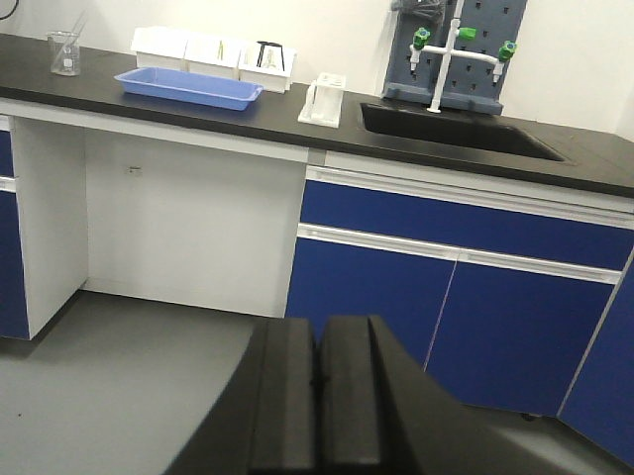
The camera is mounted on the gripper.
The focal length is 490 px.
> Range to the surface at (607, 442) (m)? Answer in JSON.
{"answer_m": 1.23}
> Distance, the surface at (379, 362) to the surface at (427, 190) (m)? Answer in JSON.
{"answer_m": 1.05}
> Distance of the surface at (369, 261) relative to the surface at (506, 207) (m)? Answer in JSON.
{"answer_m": 0.34}
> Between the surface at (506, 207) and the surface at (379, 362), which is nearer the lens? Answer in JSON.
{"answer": "surface at (379, 362)"}
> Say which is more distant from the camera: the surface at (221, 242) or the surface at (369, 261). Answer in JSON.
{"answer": "surface at (221, 242)"}
